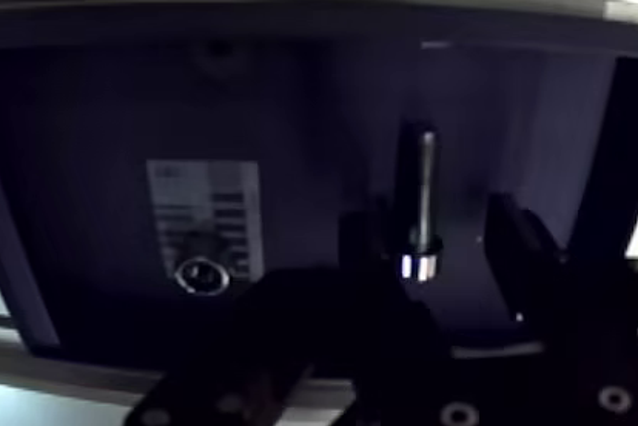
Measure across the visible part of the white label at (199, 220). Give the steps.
Real size ≈ 3.6 cm
Edges: (154, 220), (259, 220)
Apparent size = 259 - 154 = 105 px
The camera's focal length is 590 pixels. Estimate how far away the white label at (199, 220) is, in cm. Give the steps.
Depth = focal length × real size / apparent size = 590 × 3.6 / 105 = 20.2 cm
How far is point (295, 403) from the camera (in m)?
0.247
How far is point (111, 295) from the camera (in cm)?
21.0
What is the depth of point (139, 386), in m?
0.245
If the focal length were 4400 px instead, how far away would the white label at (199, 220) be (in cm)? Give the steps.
Depth = focal length × real size / apparent size = 4400 × 3.6 / 105 = 150.9 cm
